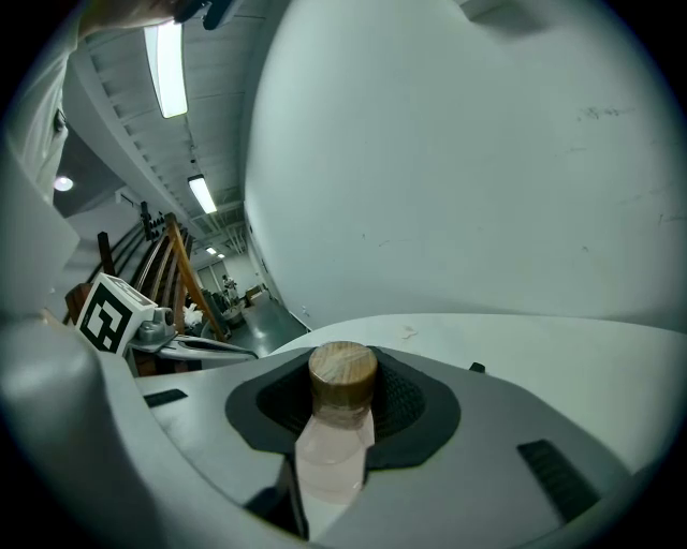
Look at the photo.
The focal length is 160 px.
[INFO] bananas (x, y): No bananas in view.
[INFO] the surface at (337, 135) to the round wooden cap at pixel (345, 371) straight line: 0.57 m.
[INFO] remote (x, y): Remote not visible.
